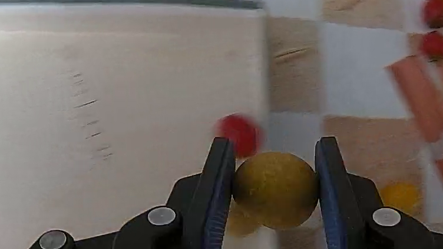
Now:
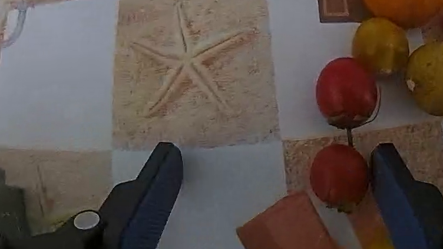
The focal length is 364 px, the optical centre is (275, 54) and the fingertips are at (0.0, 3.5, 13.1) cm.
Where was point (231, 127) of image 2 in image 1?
[381, 21]
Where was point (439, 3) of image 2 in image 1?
out of view
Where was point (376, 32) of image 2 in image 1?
out of view
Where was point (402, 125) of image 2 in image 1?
out of view
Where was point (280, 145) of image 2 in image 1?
[404, 33]
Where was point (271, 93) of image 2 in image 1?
[399, 11]
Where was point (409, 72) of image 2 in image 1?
out of view
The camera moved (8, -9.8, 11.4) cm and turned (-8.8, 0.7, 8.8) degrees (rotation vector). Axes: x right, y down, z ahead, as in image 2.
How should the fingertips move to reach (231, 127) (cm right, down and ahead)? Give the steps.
Match in image 1: (381, 21)
Lens distortion: small
Without the rotation = (381, 21) rotated by (8.8, -0.7, -8.8) degrees = (368, -52)
Shift in y = -52 - 127 = -179 px
Pixels from centre = -52 - 54 = -106 px
Depth = (focal length * move down - pixels from centre * move ahead) / shift = (364 * (-9.8) - (-106) * 11.4) / (-179) = (-3567.2 - (-1208.4)) / (-179) = -2358.8 / (-179) = 13.2 cm
Right of the camera = (x - centre x) * depth / focal length = (231 - 275) * 13.2 / 364 = -1.6 cm
Down from the camera = (y - centre y) * depth / focal length = (127 - 54) * 13.2 / 364 = 2.6 cm
From the fingertips = (right, down, depth) - fingertips = (-1.6, 2.6, 13.2) - (0.0, 3.5, 13.1) = (-1.6, -0.9, 0.1) cm
Between the fingers? yes
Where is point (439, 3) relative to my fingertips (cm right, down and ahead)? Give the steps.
Match in image 1: out of view, so can't triangulate
Estimated depth: about 12.6 cm
Right of the camera: about 6.2 cm
Down from the camera: about -1.9 cm
From the fingertips = (right, down, depth) - fingertips = (6.2, -1.9, 12.6) - (0.0, 3.5, 13.1) = (6.2, -5.4, -0.5) cm
Between the fingers? no
